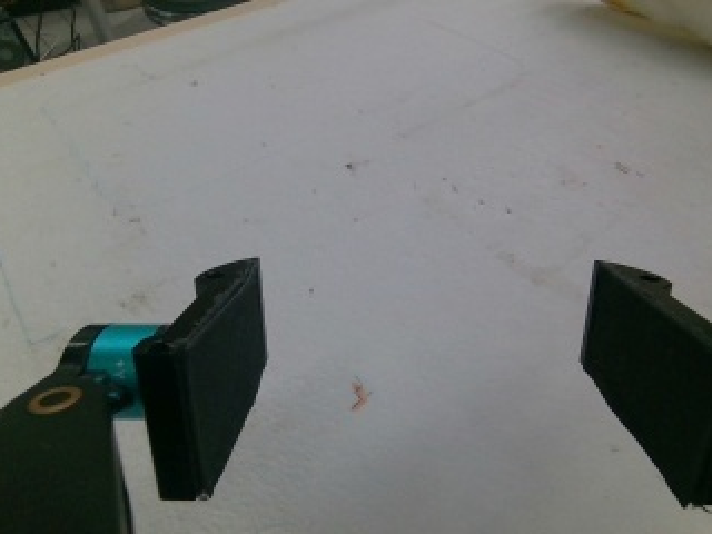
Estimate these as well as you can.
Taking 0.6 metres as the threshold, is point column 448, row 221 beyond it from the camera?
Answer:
No.
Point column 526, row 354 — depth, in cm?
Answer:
About 18.2 centimetres from the camera.
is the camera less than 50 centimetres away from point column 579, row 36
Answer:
Yes.
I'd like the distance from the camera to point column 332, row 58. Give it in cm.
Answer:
36.2 centimetres.
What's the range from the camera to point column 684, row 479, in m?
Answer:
0.072 metres or so.
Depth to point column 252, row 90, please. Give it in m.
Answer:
It's about 0.335 metres away.
